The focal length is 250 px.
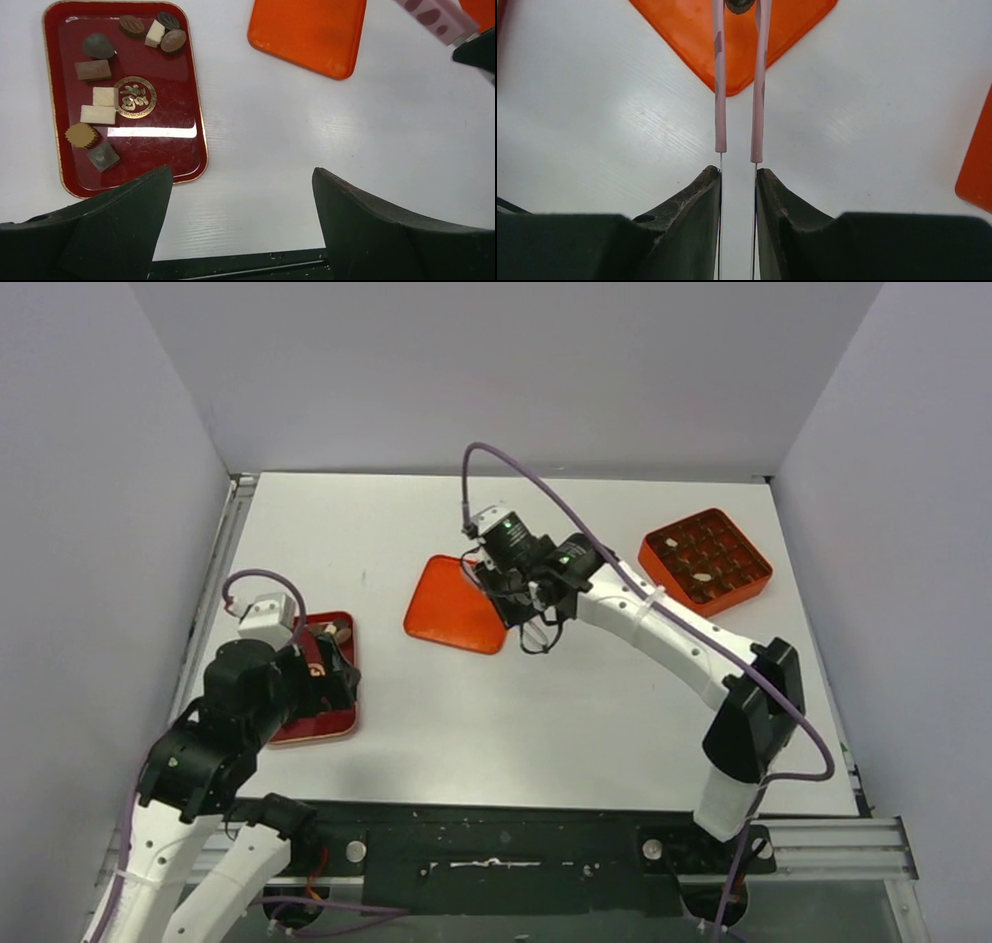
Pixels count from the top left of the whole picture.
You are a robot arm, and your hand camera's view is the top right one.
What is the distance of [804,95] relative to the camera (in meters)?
0.312

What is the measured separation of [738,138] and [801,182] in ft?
0.345

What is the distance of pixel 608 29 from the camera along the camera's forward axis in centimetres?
27.9

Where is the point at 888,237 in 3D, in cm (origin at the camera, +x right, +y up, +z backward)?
(1.9, -1.3, -3.2)

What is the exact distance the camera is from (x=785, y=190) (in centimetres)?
9.9

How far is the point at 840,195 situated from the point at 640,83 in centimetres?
29.7

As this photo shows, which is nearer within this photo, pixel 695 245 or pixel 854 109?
pixel 695 245

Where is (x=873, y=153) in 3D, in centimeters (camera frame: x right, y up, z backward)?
(17.6, -2.1, -33.7)

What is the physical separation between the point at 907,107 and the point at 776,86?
17.4 centimetres

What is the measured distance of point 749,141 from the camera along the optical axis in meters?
0.321

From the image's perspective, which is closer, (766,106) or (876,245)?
(876,245)

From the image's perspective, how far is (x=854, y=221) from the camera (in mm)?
33

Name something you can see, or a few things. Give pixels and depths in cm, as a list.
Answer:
- flat orange lid [690,35]: 28.4 cm

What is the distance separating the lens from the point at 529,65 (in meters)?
0.283

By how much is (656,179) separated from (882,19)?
340 mm

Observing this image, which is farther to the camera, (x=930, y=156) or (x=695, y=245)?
(x=930, y=156)

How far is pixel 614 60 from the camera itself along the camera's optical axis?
0.288 m

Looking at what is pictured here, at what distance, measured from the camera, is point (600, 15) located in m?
0.275
